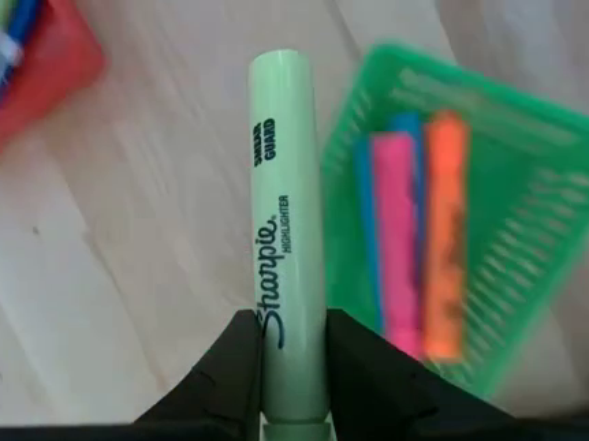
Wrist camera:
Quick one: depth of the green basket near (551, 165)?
Roughly 21.6 centimetres from the viewpoint.

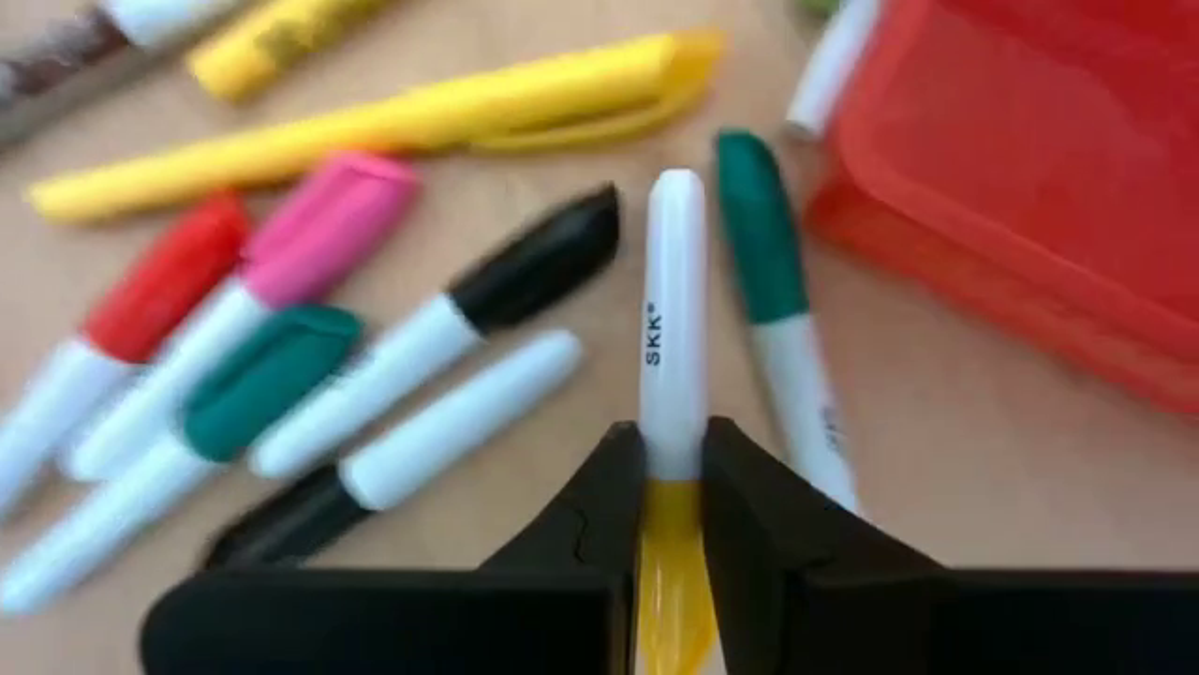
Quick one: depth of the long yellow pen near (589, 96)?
Roughly 11.7 centimetres from the viewpoint.

